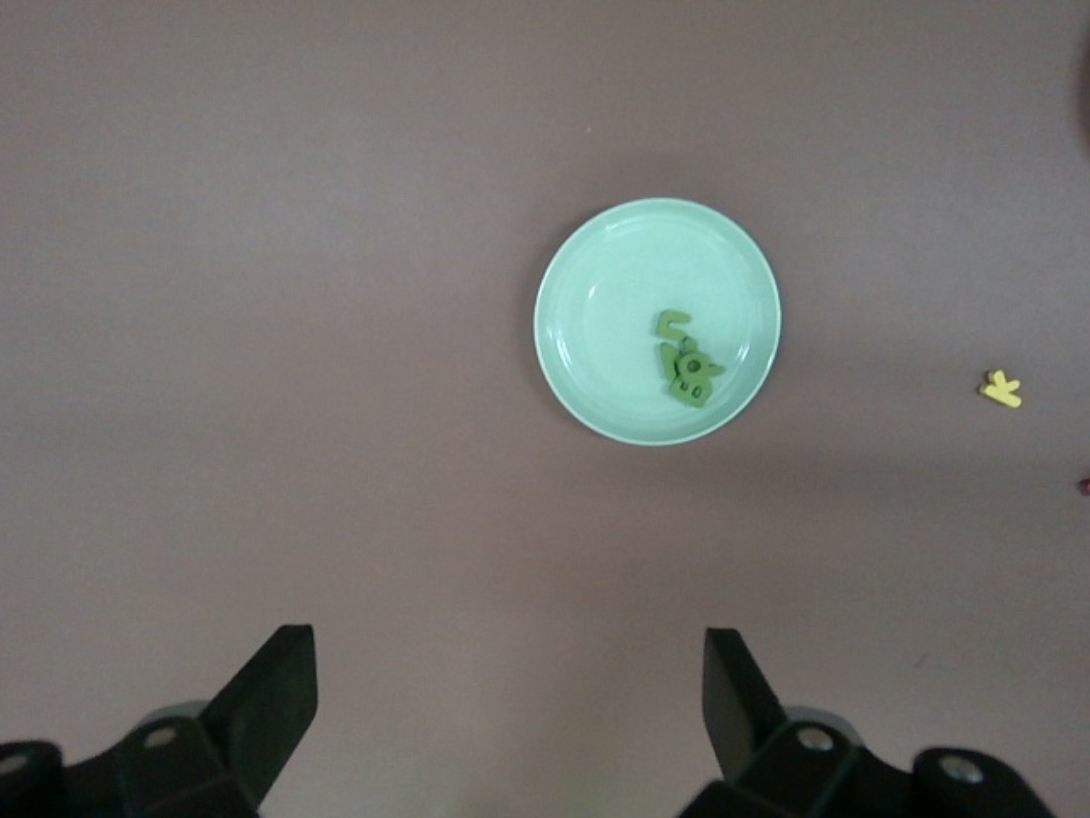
The true width of the green plate is 198mm.
The range from the camera to the green plate is 545mm.
